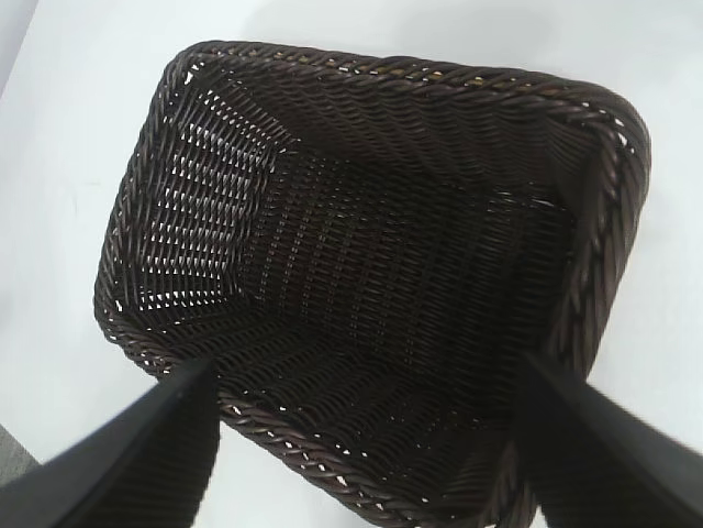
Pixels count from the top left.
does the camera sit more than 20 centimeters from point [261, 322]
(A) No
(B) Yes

(B)

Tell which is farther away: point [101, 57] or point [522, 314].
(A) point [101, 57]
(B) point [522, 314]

(A)

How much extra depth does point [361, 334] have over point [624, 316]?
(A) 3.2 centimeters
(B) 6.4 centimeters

(B)

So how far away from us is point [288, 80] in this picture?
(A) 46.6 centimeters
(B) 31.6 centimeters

(B)

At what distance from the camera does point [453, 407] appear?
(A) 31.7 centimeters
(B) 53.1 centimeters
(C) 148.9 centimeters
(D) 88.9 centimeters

(A)

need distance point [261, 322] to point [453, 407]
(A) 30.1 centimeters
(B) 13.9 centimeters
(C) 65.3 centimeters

(B)

